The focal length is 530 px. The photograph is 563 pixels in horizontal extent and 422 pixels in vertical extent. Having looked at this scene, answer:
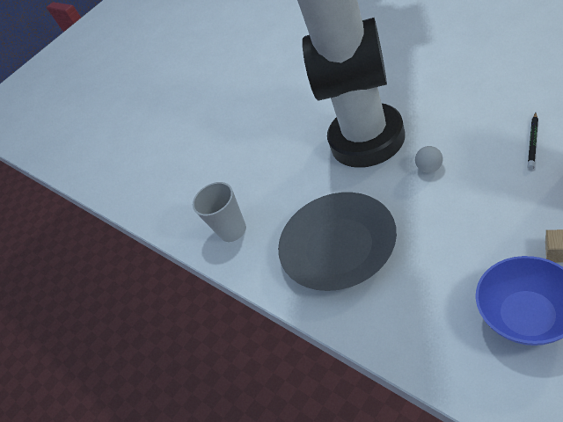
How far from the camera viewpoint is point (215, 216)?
782 millimetres

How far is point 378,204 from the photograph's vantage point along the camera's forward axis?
76.7 cm

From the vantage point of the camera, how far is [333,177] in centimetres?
85.9

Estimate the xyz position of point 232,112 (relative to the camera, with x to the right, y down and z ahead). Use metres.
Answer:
(-0.097, -0.194, 1.058)

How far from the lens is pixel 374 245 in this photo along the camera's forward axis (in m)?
0.74

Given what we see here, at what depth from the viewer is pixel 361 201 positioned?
785 mm

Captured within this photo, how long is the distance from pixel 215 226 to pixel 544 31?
2.144 ft

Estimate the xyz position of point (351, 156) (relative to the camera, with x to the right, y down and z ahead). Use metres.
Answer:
(0.109, -0.086, 0.834)

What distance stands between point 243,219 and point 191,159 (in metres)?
0.23

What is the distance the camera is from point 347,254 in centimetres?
75.0

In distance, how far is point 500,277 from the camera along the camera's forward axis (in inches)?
25.08

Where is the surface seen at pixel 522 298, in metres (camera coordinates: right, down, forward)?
(0.285, 0.103, 0.631)

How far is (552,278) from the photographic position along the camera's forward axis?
2.024 ft

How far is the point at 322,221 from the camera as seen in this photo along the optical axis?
2.626 ft

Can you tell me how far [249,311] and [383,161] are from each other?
3.073ft

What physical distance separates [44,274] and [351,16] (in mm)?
1778
